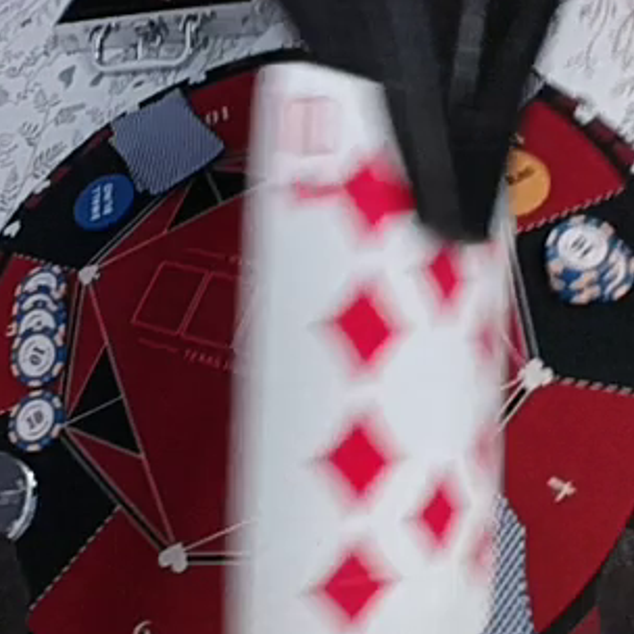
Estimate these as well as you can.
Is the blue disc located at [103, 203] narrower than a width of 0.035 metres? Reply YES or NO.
NO
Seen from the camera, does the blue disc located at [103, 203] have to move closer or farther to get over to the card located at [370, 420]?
closer
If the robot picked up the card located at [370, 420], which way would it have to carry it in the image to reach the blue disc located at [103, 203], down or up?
up
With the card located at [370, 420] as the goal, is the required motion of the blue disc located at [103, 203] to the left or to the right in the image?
right
